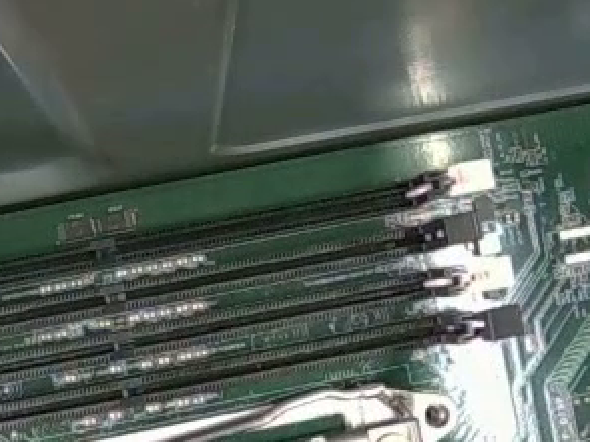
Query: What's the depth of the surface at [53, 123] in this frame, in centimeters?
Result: Close to 13 cm.
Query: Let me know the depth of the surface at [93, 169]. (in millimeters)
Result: About 164 mm from the camera.
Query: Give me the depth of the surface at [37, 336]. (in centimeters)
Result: Maybe 17 cm.
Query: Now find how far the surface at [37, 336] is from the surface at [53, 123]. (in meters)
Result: Around 0.06 m, point to point.
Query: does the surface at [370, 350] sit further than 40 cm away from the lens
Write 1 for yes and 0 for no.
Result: 0
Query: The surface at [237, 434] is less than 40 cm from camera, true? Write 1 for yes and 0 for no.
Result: 1
